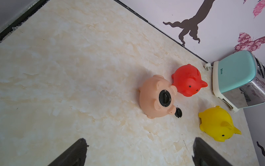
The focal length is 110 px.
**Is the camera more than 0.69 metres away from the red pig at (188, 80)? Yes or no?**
No.

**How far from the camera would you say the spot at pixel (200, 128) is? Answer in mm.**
Estimated at 447 millimetres.

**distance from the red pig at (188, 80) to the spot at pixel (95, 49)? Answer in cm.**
Somewhere around 33.8 centimetres.

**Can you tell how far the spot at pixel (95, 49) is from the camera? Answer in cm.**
It's 37.3 centimetres away.

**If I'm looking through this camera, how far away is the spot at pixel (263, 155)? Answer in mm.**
The depth is 588 millimetres.

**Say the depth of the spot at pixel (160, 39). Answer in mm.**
The depth is 547 millimetres.

